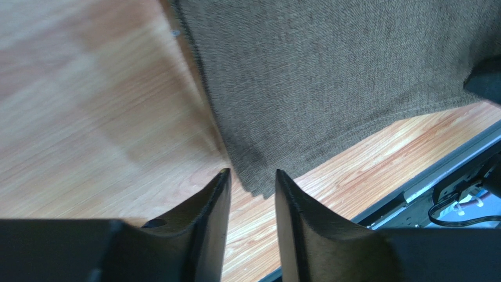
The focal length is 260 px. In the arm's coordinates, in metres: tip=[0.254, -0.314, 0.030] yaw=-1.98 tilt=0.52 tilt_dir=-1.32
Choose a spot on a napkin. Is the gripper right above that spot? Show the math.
Napkin: at (329, 64)
Where the gripper would land: (243, 163)
Error right in the picture ≈ 0.055 m
Error up in the picture ≈ 0.054 m
Picture right, in the arm's axes = (cos(yaw), sin(yaw)) = (cos(-1.98), sin(-1.98)) = (-0.398, -0.917)
Picture up, in the arm's axes = (-sin(yaw), cos(yaw)) = (0.917, -0.398)
Move = error right × picture right + error up × picture up = 0.055 × (-0.398, -0.917) + 0.054 × (0.917, -0.398) = (0.028, -0.072) m
Goal = tip + move = (0.254, -0.314) + (0.028, -0.072) = (0.282, -0.386) m
Distance to move = √(0.028² + (-0.072)²) = 0.077 m
Lined up (within 0.02 m)? 0.077 ≥ 0.02, so no
